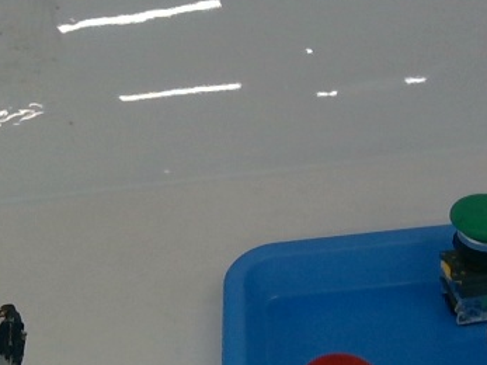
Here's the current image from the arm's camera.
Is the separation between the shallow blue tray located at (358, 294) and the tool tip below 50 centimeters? yes
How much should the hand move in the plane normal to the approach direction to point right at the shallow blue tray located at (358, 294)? 9.2 centimeters to the right, then 18.0 centimeters down
